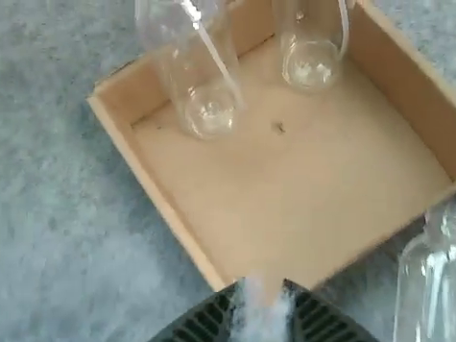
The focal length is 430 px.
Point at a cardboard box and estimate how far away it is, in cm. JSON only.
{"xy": [312, 202], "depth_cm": 24.8}
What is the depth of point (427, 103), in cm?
23.0
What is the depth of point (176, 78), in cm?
25.2
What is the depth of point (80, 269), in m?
0.249
